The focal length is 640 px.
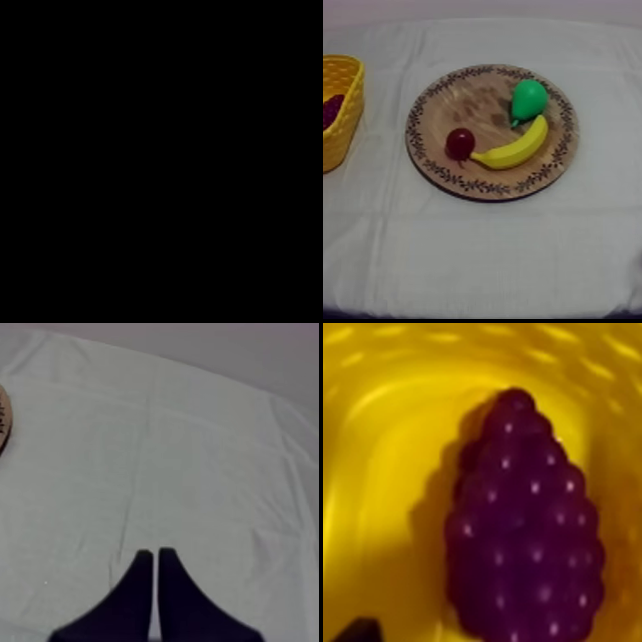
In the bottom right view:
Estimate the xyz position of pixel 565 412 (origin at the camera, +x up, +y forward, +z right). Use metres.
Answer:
(0.034, 0.307, 0.041)

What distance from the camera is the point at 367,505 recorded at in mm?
297

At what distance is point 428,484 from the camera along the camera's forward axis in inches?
11.81

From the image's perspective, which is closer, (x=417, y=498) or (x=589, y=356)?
(x=589, y=356)

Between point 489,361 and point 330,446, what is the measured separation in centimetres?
8.5

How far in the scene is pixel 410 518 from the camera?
0.977 ft

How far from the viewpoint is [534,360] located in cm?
28.7

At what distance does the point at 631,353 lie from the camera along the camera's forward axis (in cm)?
25.1

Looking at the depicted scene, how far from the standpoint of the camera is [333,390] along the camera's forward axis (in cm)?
28.4

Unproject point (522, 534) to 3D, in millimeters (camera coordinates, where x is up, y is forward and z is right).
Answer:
(-21, 252, 16)

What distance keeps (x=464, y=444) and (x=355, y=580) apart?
82mm

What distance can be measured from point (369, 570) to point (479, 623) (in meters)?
0.066

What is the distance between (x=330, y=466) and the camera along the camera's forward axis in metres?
0.295

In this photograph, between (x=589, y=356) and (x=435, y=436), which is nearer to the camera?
(x=589, y=356)

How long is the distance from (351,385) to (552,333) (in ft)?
0.318

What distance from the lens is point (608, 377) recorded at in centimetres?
27.4

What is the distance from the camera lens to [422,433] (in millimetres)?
302

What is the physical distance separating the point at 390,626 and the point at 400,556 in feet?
0.110

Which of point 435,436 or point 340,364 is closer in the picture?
point 340,364

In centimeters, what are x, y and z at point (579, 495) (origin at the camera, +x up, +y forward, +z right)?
(-0.5, 26.2, 4.0)

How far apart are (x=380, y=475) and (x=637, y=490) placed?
120mm
